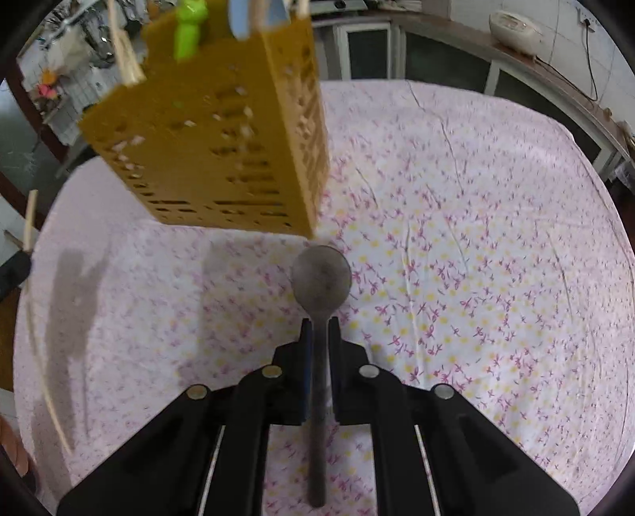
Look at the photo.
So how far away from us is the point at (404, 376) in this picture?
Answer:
approximately 12.0 centimeters
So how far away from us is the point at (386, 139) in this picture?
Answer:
approximately 20.0 centimeters
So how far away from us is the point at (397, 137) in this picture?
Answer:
approximately 20.1 centimeters
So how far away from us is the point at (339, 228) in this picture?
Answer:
approximately 16.7 centimeters
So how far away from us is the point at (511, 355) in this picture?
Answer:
approximately 11.1 centimeters
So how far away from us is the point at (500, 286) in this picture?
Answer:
approximately 13.2 centimeters
